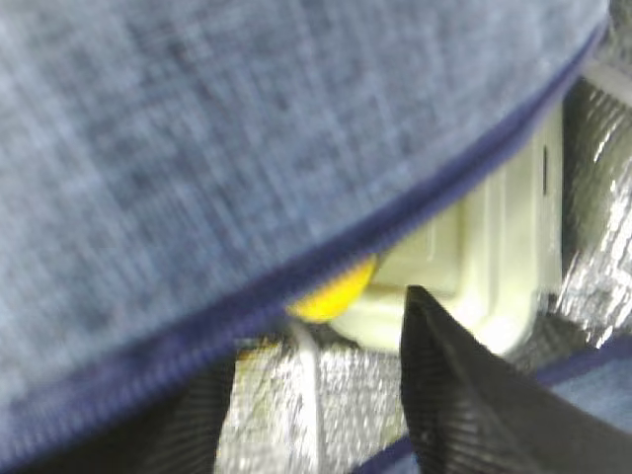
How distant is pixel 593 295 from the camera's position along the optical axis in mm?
188

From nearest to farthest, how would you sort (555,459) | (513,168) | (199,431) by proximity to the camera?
(555,459)
(199,431)
(513,168)

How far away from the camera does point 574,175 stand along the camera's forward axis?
0.180 meters

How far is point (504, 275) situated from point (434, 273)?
0.079ft

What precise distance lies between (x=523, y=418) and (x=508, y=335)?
10.6cm

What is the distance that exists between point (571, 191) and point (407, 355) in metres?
0.111

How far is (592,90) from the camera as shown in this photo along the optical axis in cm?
17.7

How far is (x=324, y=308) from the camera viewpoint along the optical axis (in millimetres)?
180

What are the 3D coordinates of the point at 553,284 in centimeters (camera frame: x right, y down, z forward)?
(8.5, 2.4, 17.6)

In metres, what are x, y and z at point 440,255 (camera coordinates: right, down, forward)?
(0.045, 0.013, 0.177)

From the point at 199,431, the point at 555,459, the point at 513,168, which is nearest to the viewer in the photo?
the point at 555,459

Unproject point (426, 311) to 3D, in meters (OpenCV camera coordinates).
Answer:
(0.022, 0.019, 0.101)

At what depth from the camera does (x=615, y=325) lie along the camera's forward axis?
0.612ft

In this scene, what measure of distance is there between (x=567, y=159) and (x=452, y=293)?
2.61 inches

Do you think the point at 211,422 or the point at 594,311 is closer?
the point at 211,422

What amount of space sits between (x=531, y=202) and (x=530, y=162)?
0.046 feet

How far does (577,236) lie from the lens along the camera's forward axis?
182 millimetres

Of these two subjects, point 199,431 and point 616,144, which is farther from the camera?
point 616,144

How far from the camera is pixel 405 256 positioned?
0.610ft

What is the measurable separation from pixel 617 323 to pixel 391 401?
93 mm

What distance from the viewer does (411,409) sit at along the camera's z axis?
107 mm

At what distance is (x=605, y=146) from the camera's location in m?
0.174
